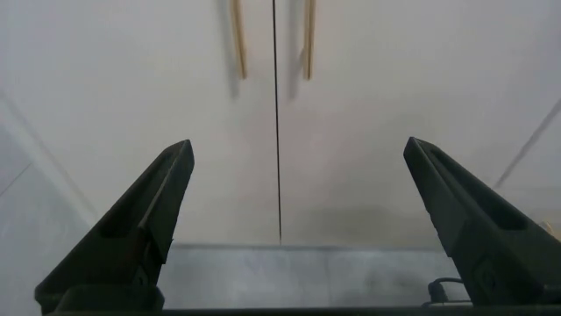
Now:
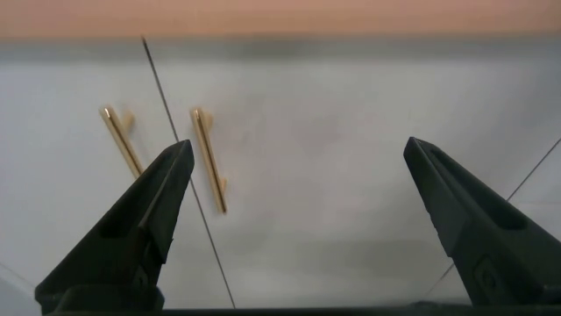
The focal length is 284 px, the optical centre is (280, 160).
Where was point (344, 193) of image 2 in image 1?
[432, 54]
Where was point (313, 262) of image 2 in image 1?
[377, 161]
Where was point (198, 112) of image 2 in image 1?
out of view
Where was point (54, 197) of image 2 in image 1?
[151, 58]
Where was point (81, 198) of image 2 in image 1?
[177, 60]
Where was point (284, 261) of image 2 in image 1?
[350, 159]
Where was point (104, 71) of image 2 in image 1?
out of view
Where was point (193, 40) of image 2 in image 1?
out of view
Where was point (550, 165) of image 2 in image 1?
out of view
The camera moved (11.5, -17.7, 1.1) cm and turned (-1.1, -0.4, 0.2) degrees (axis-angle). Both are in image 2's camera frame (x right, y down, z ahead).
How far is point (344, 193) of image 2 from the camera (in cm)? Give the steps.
In image 1: (432, 54)
Lens distortion: small
With the camera's turn undone = (432, 54) rotated by (1.1, 0.4, -0.2) degrees = (435, 47)
Disparity in y = 47 - 193 = -146 px
Pixels from centre = 47 - 160 = -113 px
Depth = (focal length * move down - pixels from centre * move ahead) / disparity = (284 * (-17.7) - (-113) * 1.1) / (-146) = (-5026.8 - (-124.3)) / (-146) = -4902.5 / (-146) = 33.6 cm
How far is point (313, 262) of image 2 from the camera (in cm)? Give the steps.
In image 1: (377, 161)
Lens distortion: small
With the camera's turn undone = (377, 161) rotated by (1.1, 0.4, -0.2) degrees = (379, 155)
Disparity in y = 155 - 262 = -107 px
Pixels from centre = 155 - 160 = -5 px
Depth = (focal length * move down - pixels from centre * move ahead) / disparity = (284 * (-17.7) - (-5) * 1.1) / (-107) = (-5026.8 - (-5.5)) / (-107) = -5021.3 / (-107) = 46.9 cm
